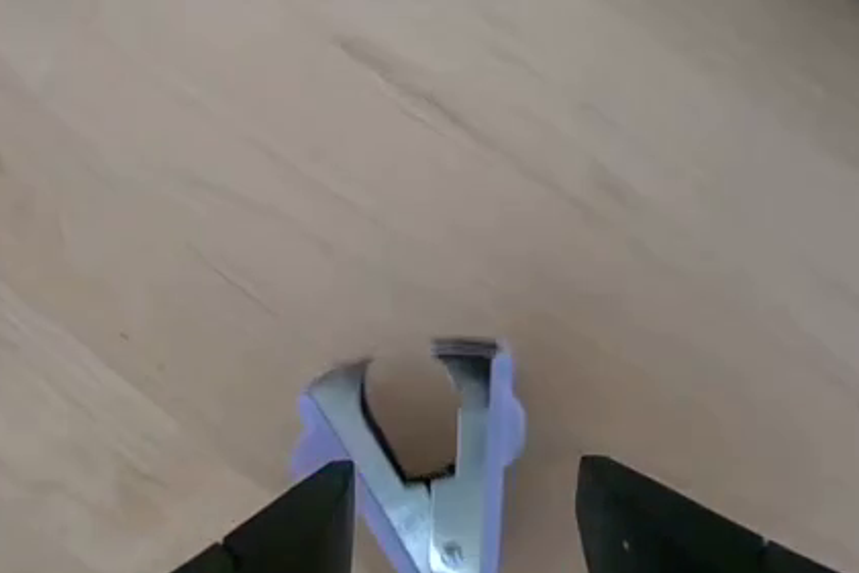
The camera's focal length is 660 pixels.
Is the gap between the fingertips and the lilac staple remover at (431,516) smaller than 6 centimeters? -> Yep.
